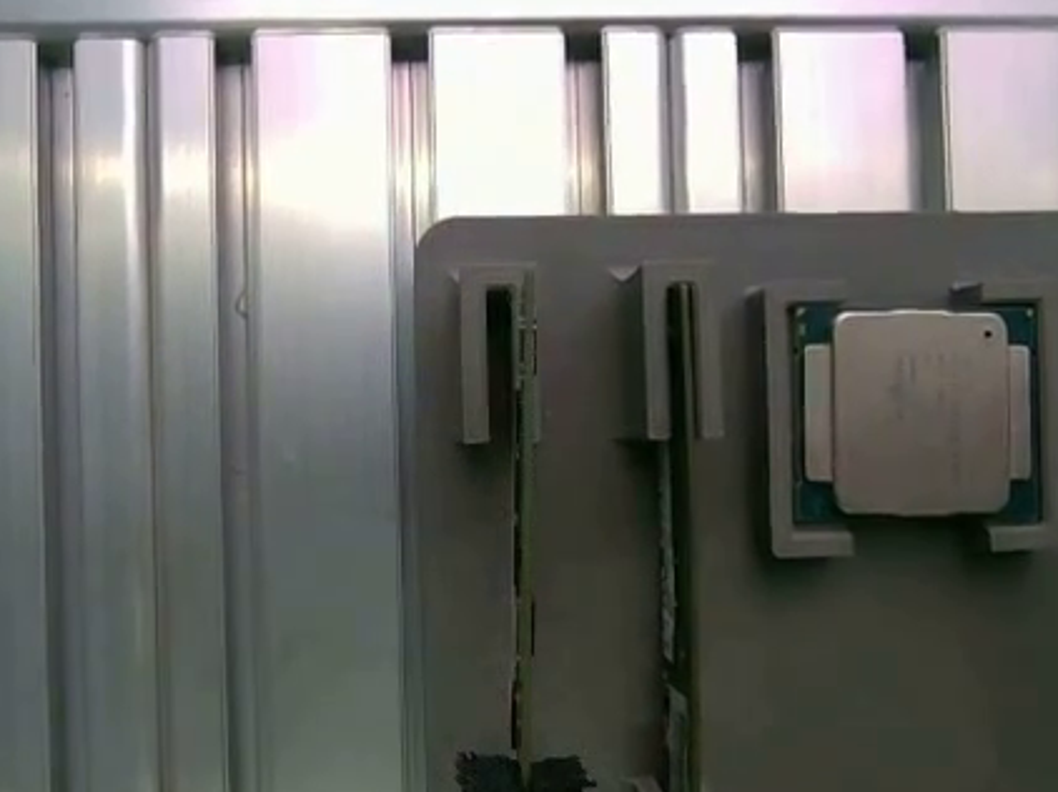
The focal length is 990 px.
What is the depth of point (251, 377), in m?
0.222
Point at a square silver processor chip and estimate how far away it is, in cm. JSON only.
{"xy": [918, 379], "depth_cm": 20.6}
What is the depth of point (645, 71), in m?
0.228
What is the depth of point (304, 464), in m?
0.221
